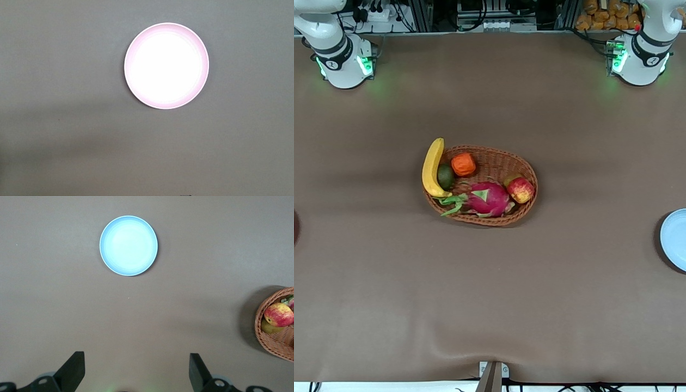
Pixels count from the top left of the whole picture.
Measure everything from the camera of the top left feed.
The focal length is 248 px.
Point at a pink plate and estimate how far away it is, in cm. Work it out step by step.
Pixel: (166, 66)
Opposite edges: (135, 97), (197, 35)
Span in pixels = sqrt((197 - 135)^2 + (97 - 35)^2) = 88 px
True span: about 20.1 cm
Depth = focal length * true span / span in pixels = 248 * 20.1 / 88 = 56.6 cm
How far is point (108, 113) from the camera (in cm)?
61.2
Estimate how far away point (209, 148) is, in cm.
63.4
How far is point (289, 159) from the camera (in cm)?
64.3
